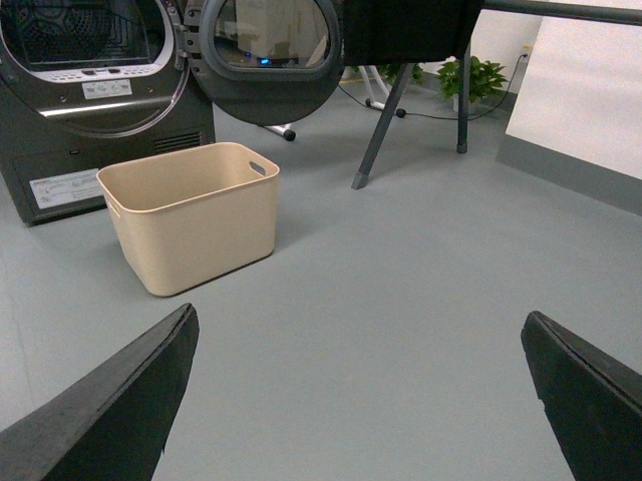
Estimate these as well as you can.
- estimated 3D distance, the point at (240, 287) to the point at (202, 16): 28.2 in
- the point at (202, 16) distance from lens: 41.0 in
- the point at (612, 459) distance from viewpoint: 2.9 in
